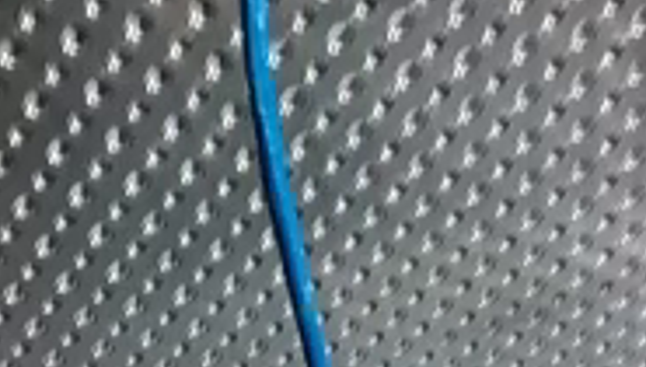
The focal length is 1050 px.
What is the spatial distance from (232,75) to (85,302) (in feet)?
0.37

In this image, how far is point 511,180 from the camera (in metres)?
0.38

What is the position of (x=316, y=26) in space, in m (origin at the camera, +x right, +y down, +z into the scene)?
(-0.002, -0.048, 0.334)

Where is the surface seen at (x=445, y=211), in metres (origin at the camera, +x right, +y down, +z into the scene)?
(0.045, 0.010, 0.390)

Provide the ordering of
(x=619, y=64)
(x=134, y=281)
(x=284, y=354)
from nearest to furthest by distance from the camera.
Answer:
1. (x=619, y=64)
2. (x=134, y=281)
3. (x=284, y=354)

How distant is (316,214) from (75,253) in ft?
0.29

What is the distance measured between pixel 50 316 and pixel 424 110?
0.16 m

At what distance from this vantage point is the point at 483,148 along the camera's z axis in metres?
0.37

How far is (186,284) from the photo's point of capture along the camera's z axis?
15.64 inches

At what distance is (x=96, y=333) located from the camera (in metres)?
0.41

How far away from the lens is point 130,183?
363mm

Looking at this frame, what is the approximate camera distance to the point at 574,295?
429 millimetres

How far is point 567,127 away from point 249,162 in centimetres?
11.2

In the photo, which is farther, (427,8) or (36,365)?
(36,365)

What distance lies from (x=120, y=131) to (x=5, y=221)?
0.06 m

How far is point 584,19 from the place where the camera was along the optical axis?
34.6 centimetres

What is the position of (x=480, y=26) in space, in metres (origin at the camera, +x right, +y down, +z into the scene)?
(0.050, -0.050, 0.342)

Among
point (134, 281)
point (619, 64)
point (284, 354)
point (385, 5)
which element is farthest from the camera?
point (284, 354)

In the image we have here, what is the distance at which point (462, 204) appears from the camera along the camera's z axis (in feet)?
1.27

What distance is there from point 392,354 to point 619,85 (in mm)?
147

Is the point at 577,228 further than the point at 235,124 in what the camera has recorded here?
Yes

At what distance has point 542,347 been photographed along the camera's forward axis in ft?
1.47

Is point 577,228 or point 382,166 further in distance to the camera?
point 577,228
